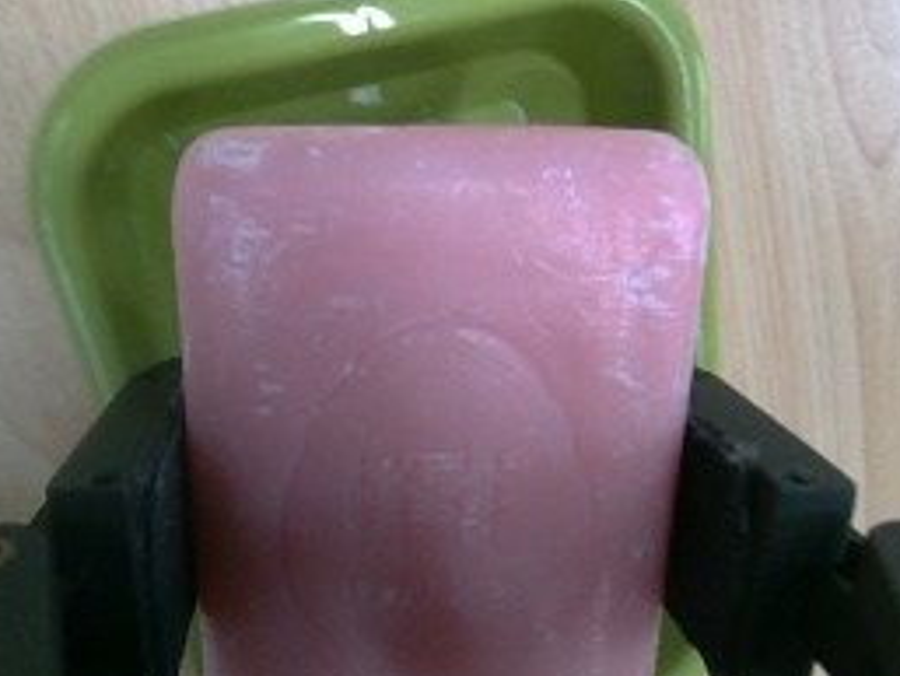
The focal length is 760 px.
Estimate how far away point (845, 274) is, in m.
0.162
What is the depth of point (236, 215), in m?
0.072
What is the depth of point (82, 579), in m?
0.070
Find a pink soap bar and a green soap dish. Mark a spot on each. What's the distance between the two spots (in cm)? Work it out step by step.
Pink soap bar: pixel (439, 274), depth ≈ 7.2 cm
Green soap dish: pixel (190, 68), depth ≈ 8.9 cm
Gap in the image plane ≈ 3.9 cm
Depth gap = 8.9 − 7.2 = 1.7 cm
Distance = √(gap in the image plane² + depth gap²) = √(3.9² + 1.7²) = 4.3 cm
